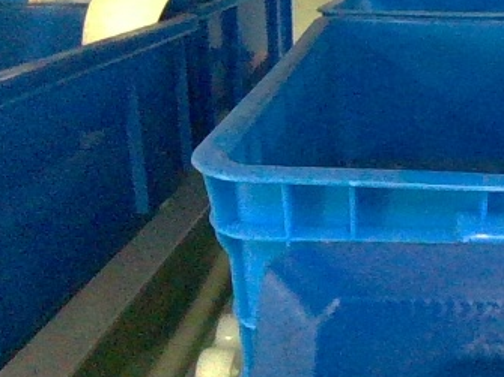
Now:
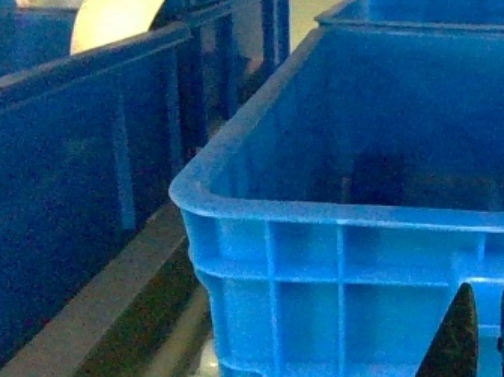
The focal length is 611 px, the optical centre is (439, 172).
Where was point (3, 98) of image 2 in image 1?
[26, 83]
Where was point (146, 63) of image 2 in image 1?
[156, 54]
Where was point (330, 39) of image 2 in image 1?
[333, 28]
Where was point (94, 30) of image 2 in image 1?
[105, 22]
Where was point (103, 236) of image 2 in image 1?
[118, 220]
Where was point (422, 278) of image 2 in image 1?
[428, 237]
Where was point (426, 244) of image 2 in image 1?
[431, 204]
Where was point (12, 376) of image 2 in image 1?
[40, 347]
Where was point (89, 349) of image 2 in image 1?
[111, 322]
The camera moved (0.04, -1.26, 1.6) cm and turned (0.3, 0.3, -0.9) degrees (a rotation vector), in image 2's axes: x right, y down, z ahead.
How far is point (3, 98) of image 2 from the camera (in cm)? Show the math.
In image 1: (26, 83)
Lens distortion: small
With the camera's turn undone = (26, 83) rotated by (-0.3, -0.3, 0.9) degrees = (23, 79)
Disparity in x = 23 - 3 = 20 px
Pixels from centre = 23 - 439 = -416 px
Depth = (focal length × move right - pixels from centre × move ahead) / disparity = (611 × 0.04 - (-416) × 1.6) / 20 = (24.44 - (-665.6)) / 20 = 690.04 / 20 = 34.5 cm
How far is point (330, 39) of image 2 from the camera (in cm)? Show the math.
In image 1: (333, 28)
Lens distortion: small
With the camera's turn undone = (333, 28) rotated by (-0.3, -0.3, 0.9) degrees = (332, 30)
Disparity in y = 30 - 39 = -9 px, too small to triangulate
Estimated depth ≈ 60.3 cm
